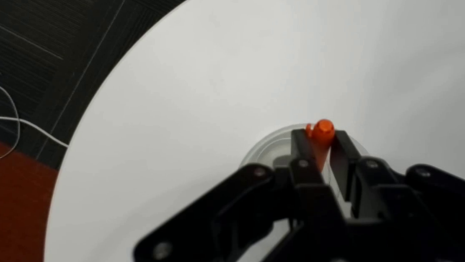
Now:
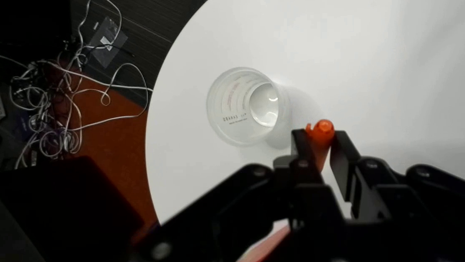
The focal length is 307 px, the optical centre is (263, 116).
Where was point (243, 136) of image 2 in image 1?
hidden
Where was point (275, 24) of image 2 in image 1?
[300, 52]
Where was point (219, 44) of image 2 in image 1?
[205, 75]
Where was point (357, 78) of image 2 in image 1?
[417, 137]
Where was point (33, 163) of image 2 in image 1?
out of view
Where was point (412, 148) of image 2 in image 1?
out of view
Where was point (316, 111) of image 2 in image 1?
hidden
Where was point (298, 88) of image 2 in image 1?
hidden
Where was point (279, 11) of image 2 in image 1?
[306, 35]
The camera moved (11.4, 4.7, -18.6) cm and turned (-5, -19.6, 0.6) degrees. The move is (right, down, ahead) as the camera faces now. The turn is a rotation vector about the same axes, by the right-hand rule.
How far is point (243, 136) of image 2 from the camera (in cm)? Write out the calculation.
Match in image 1: hidden, so can't triangulate
Depth by eye ≈ 39.4 cm
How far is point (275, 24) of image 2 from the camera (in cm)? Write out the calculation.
Match in image 1: (300, 52)
Lens distortion: small
Without the rotation = (300, 52) rotated by (5, 19.6, -0.6) degrees = (417, 13)
Parallax in x = 417 − 275 = 142 px
Pixels from centre = 417 − 263 = 154 px
Depth = (focal length × move right − pixels from centre × move ahead) / parallax = (307 × 11.4 − 154 × (-18.6)) / 142 = (3499.8 − (-2864.4)) / 142 = 6364.2 / 142 = 44.8 cm
